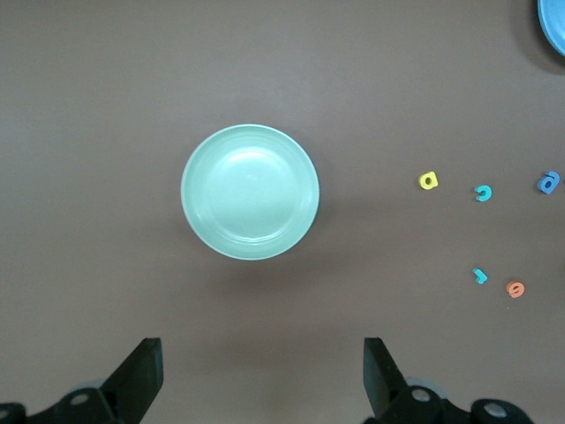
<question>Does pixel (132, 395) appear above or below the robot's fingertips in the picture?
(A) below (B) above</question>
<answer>A</answer>
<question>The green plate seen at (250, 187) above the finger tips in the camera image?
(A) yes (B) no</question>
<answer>A</answer>
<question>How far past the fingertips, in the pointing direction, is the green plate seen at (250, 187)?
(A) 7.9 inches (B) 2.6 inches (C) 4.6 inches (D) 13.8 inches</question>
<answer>D</answer>
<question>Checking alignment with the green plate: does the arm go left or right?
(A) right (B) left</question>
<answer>B</answer>
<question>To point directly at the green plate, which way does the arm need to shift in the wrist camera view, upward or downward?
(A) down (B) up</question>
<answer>B</answer>
